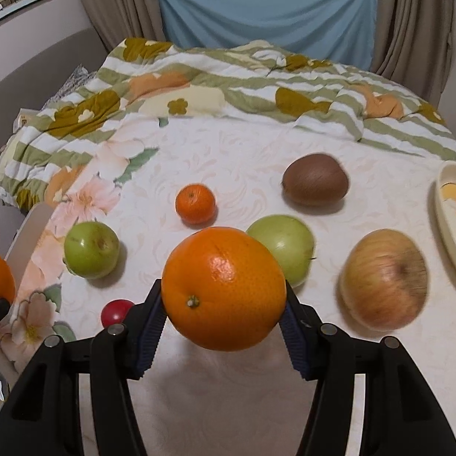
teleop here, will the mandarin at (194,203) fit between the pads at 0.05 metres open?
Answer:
yes
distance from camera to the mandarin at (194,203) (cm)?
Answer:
Close to 18.9 centimetres.
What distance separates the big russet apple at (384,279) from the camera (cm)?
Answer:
Roughly 10.5 centimetres from the viewpoint.
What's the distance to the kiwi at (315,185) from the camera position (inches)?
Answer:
Roughly 7.0 inches from the viewpoint.
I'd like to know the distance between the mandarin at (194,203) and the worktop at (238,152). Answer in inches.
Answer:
roughly 4.0 inches
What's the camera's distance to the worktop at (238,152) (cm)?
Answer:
Its depth is about 25.2 centimetres.
